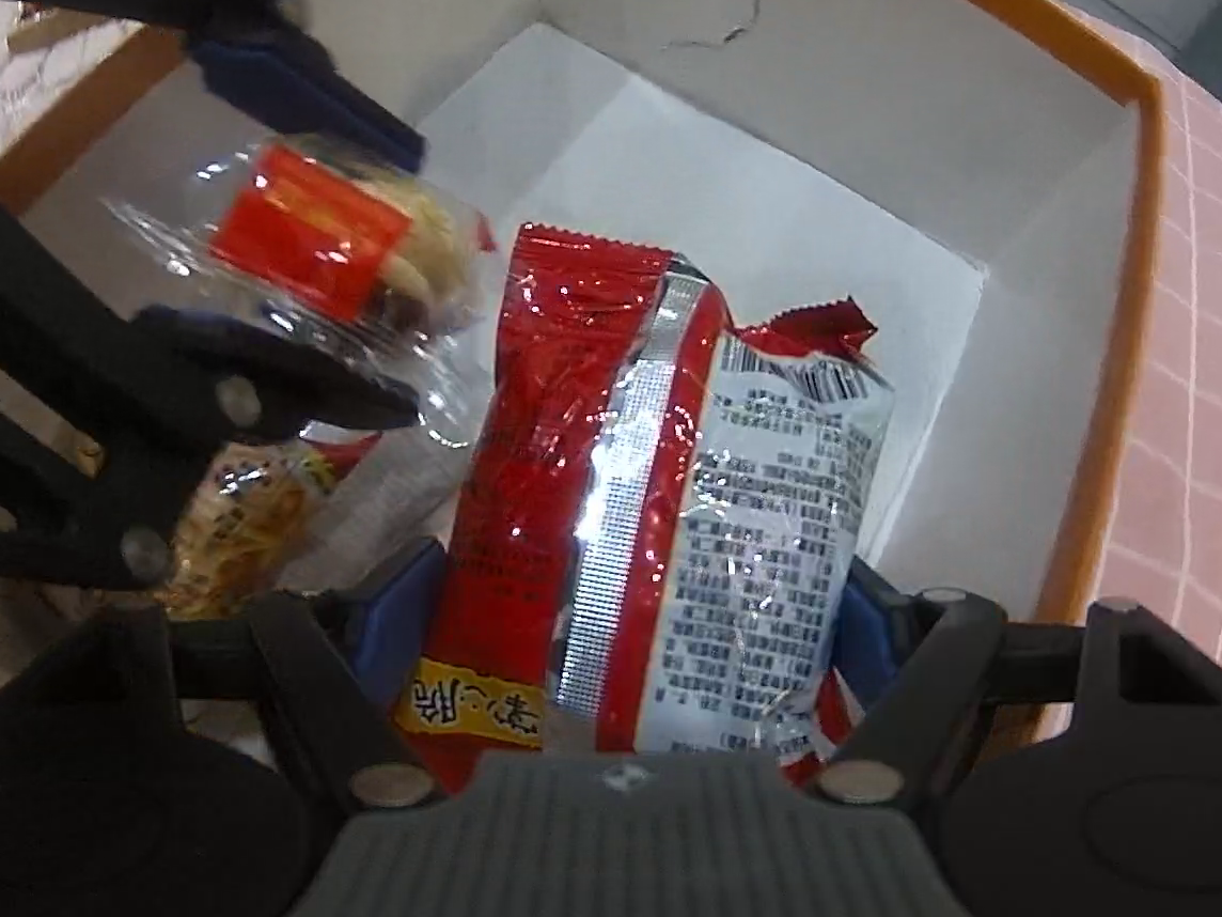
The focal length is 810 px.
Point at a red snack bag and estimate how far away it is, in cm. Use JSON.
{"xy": [673, 478], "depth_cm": 13.9}
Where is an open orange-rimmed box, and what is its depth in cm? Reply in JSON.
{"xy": [1110, 337], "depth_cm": 16.4}
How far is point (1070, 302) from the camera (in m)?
0.196
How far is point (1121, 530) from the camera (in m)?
0.252
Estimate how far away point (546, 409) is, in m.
0.144
